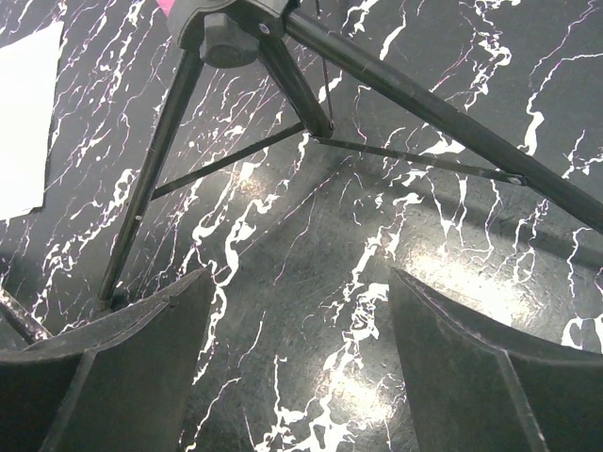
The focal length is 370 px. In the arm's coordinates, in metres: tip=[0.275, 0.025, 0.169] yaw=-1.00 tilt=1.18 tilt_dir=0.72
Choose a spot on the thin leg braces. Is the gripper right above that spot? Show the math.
Thin leg braces: pixel (413, 157)
Going straight down, the gripper lands at: (368, 307)
Offset right in the picture ~ 0.044 m
Offset up in the picture ~ 0.120 m
Picture right, in the arm's axes = (cos(yaw), sin(yaw)) = (cos(-1.00), sin(-1.00)) = (0.540, -0.841)
Picture up, in the arm's axes = (-sin(yaw), cos(yaw)) = (0.841, 0.540)
Move = offset right * picture right + offset up * picture up = 0.044 * (0.540, -0.841) + 0.120 * (0.841, 0.540) = (0.125, 0.028) m
Goal = tip + move = (0.275, 0.025) + (0.125, 0.028) = (0.400, 0.053) m
Distance to move = sqrt(0.125**2 + 0.028**2) = 0.128 m
Lined up (within 0.02 m)? 0.128 >= 0.02, so no
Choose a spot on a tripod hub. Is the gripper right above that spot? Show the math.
Tripod hub: pixel (226, 27)
Going straight down, the gripper lands at: (368, 307)
Offset right in the picture ~ -0.023 m
Offset up in the picture ~ 0.109 m
Picture right, in the arm's axes = (cos(yaw), sin(yaw)) = (cos(-1.00), sin(-1.00)) = (0.540, -0.841)
Picture up, in the arm's axes = (-sin(yaw), cos(yaw)) = (0.841, 0.540)
Move = offset right * picture right + offset up * picture up = -0.023 * (0.540, -0.841) + 0.109 * (0.841, 0.540) = (0.079, 0.078) m
Goal = tip + move = (0.275, 0.025) + (0.079, 0.078) = (0.354, 0.103) m
Distance to move = sqrt(0.079**2 + 0.078**2) = 0.111 m
Lined up (within 0.02 m)? 0.111 >= 0.02, so no
